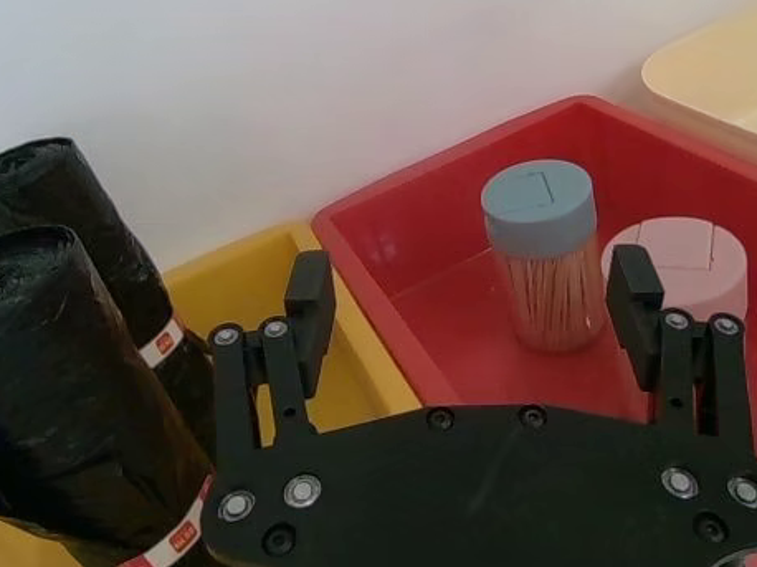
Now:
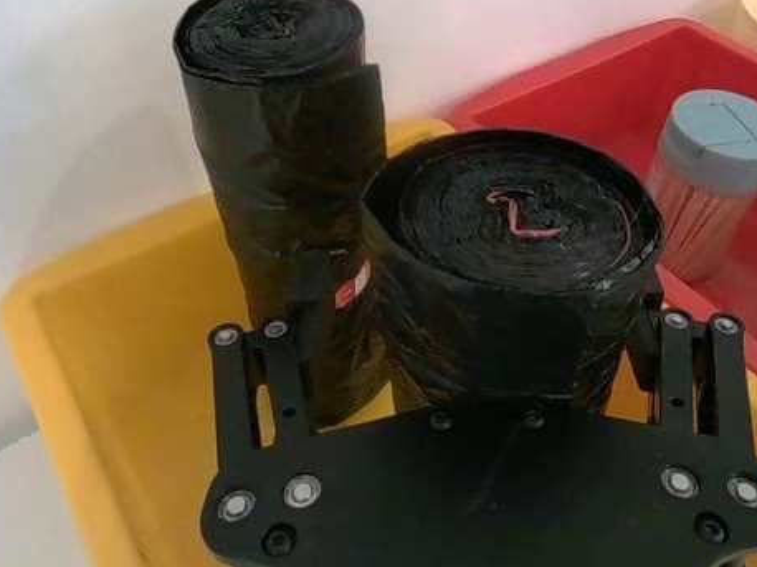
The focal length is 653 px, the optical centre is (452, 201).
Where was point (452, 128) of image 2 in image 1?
[310, 229]
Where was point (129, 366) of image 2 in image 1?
hidden
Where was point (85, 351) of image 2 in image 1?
hidden
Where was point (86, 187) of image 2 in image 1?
out of view
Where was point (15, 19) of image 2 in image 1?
out of view
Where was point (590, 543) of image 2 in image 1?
on the gripper
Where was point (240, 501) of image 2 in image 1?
on the gripper
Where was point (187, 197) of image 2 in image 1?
hidden
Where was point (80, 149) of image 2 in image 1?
out of view
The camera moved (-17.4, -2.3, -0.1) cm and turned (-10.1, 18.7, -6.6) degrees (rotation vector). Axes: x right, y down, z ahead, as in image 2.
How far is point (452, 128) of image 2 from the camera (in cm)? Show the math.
Same point in image 1: (310, 229)
Lens distortion: small
Without the rotation = (310, 229) rotated by (10.1, -18.7, 6.6) degrees = (61, 75)
Shift in x = 61 − 452 = -391 px
Pixels from centre = 61 − 452 = -391 px
Depth = (focal length × move right − pixels from centre × move ahead) ÷ shift = (653 × (-17.4) − (-391) × (-0.1)) ÷ (-391) = (-11362.2 − 39.1) ÷ (-391) = -11401.3 ÷ (-391) = 29.2 cm
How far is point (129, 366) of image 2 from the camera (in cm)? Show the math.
Same point in image 1: hidden, so can't triangulate
Depth ≈ 24.9 cm
